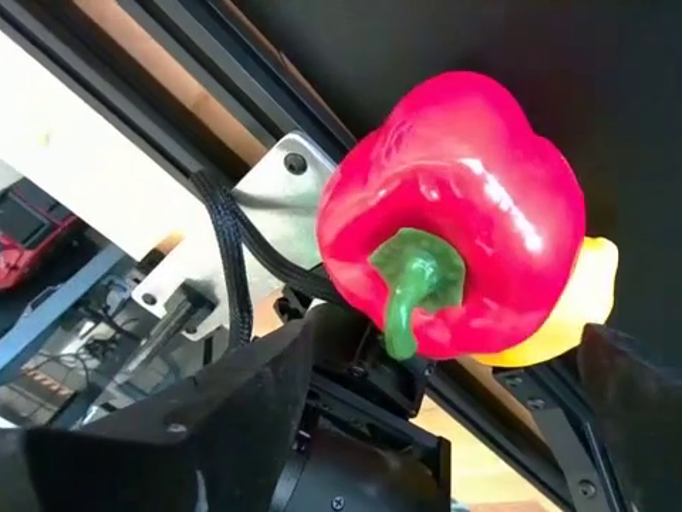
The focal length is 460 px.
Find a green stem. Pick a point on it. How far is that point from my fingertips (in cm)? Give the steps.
Where the fingertips would meet: pixel (437, 341), depth ≈ 11.0 cm
Green stem: pixel (412, 290), depth ≈ 11.5 cm
Forward = object depth − fingertip depth = 11.5 − 11.0 = 0.5 cm
Right of the fingertips ≈ -0.6 cm
Down from the fingertips ≈ -1.2 cm
Straight-line distance = √(forward² + right² + down²) = √(0.5² + (-0.6)² + (-1.2)²) = 1.4 cm
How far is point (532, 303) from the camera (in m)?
0.122
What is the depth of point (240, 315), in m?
0.177
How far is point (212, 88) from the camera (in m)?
0.172
